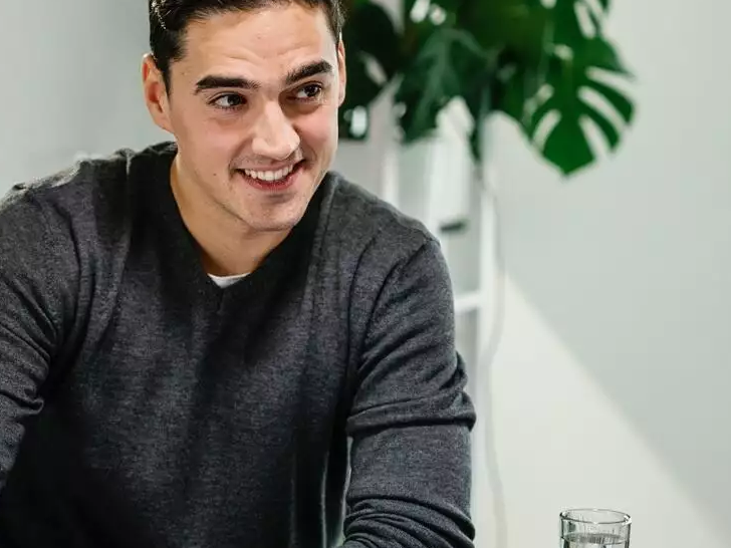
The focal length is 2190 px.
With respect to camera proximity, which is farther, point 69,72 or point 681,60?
point 681,60

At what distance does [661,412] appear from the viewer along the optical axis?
4539 millimetres

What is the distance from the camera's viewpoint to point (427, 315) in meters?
2.27

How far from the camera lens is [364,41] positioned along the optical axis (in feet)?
11.9

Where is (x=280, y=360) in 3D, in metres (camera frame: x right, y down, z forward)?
(-0.09, 0.09, 2.27)

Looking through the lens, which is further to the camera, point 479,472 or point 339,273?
point 479,472

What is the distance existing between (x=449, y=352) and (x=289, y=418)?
0.18 meters

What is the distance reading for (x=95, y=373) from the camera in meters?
2.26

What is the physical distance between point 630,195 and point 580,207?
4.4 inches

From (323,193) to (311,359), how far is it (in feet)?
0.66

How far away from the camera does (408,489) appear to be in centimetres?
214

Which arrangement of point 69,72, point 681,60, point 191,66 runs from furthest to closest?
point 681,60 > point 69,72 > point 191,66

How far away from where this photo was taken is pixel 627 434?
4582 millimetres

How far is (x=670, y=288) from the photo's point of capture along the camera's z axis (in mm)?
4501

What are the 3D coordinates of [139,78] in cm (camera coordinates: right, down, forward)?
(-40, -34, 383)

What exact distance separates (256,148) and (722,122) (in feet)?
7.81

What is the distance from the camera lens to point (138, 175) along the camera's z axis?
2356 mm

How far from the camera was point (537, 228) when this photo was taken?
4640 millimetres

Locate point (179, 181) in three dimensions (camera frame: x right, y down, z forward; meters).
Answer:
(-0.20, -0.10, 2.33)

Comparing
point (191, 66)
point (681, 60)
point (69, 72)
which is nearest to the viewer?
point (191, 66)

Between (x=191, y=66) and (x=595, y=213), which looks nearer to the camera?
(x=191, y=66)

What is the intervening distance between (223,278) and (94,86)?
1.49 meters

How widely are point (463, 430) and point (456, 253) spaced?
2.08m
